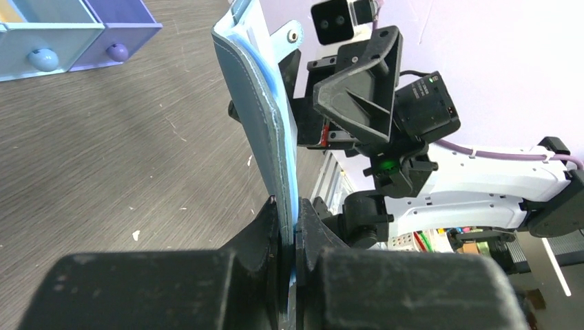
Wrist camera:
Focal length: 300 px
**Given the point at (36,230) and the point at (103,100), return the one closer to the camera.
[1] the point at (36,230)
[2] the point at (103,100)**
[1]

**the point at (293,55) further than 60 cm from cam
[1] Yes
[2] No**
[2]

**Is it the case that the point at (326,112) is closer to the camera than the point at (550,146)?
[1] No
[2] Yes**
[2]

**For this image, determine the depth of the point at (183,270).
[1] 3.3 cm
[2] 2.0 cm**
[1]

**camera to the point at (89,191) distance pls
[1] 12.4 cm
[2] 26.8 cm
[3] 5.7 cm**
[2]

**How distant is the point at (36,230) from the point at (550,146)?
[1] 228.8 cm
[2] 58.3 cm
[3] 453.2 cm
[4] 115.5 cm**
[2]

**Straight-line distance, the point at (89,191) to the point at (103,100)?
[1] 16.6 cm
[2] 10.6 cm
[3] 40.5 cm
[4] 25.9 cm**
[2]

